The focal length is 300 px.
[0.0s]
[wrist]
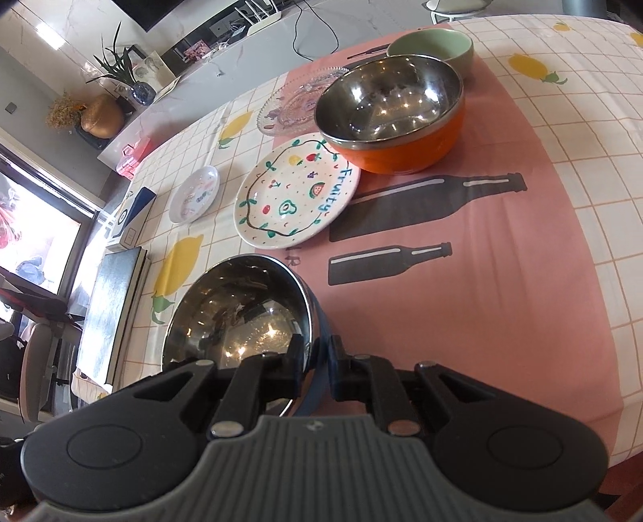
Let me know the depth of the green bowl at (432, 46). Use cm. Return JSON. {"answer_cm": 26.1}
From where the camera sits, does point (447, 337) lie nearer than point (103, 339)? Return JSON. {"answer": true}
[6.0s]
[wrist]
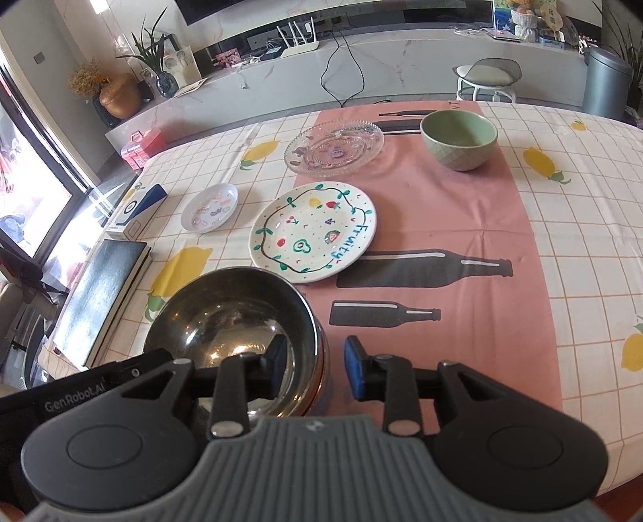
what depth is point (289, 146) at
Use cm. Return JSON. {"answer_cm": 43.4}
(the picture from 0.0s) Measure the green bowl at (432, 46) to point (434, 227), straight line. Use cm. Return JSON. {"answer_cm": 23.9}
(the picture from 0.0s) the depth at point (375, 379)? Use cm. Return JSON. {"answer_cm": 8.0}
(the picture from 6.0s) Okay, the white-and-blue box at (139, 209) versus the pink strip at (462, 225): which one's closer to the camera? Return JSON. {"answer": "pink strip"}
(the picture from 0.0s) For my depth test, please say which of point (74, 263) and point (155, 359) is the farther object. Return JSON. {"answer": "point (74, 263)"}
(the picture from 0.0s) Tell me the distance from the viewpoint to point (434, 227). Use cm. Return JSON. {"answer_cm": 21.6}
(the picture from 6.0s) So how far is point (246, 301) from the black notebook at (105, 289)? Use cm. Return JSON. {"answer_cm": 30.9}
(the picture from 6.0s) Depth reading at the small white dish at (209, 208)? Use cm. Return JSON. {"answer_cm": 42.0}
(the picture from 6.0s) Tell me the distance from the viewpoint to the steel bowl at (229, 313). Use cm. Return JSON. {"answer_cm": 19.9}
